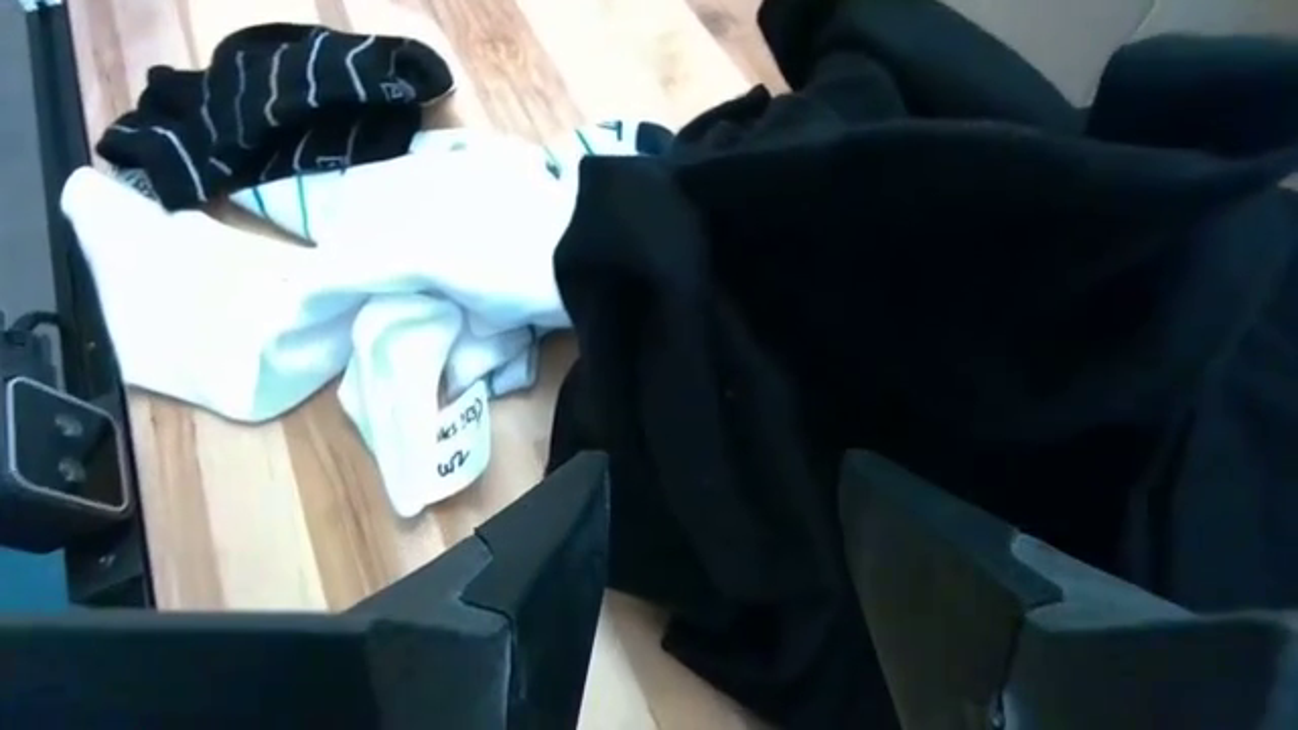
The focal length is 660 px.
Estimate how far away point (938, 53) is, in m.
0.163
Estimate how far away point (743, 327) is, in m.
0.153
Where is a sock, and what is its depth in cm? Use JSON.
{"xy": [254, 315], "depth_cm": 28.2}
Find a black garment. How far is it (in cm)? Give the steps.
Pixel: (305, 100)
Edges: (98, 147), (442, 62)
Apparent size = sqrt((442 - 98)^2 + (147 - 62)^2) = 354 px
Physical size: about 16.2 cm
Distance = focal length * physical size / apparent size = 660 * 16.2 / 354 = 30.2 cm
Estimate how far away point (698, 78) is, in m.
0.357
